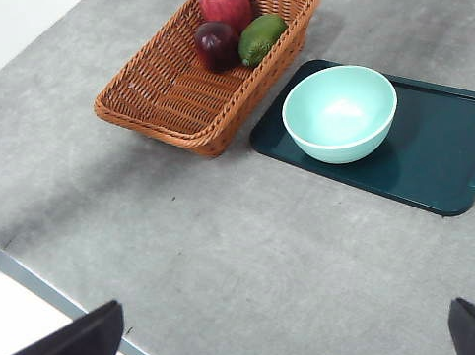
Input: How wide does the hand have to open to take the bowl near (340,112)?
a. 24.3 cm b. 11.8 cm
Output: b
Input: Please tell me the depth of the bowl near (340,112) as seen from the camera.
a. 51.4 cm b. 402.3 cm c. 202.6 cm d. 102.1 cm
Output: a
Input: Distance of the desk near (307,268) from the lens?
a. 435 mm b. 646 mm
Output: a
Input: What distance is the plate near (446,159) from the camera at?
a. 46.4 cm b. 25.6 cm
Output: a
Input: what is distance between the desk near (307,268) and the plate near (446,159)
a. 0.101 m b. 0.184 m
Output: b
